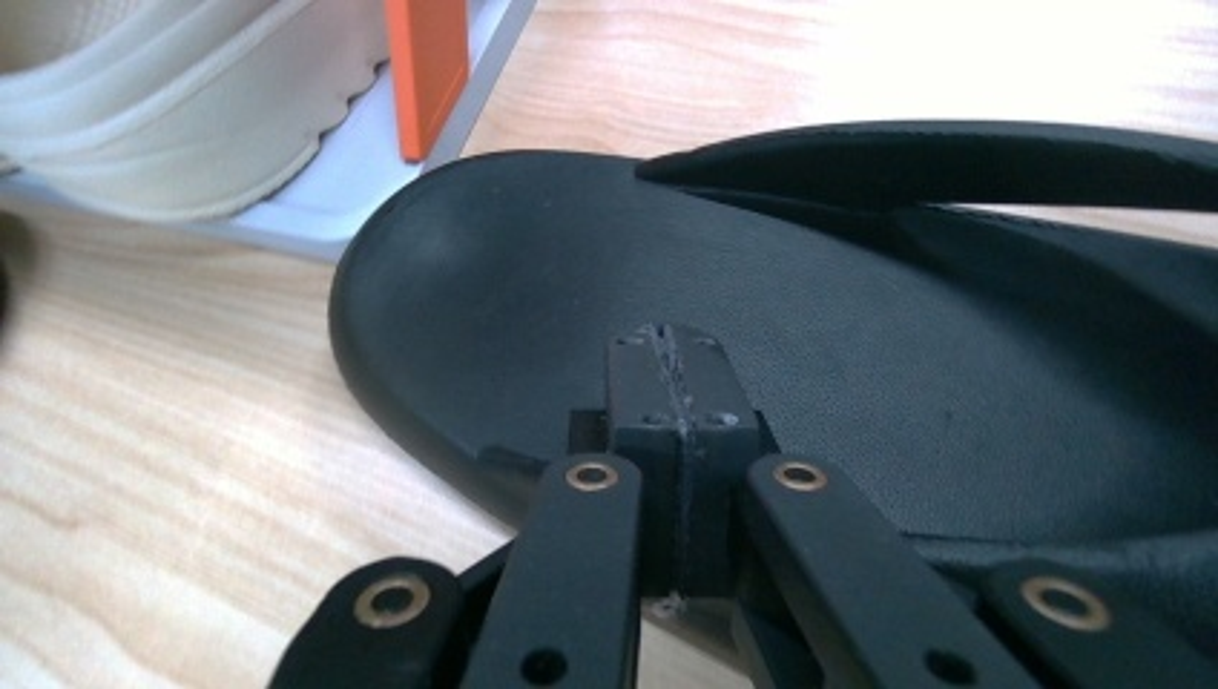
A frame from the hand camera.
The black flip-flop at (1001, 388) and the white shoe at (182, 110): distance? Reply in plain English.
Estimated: 21.1 cm.

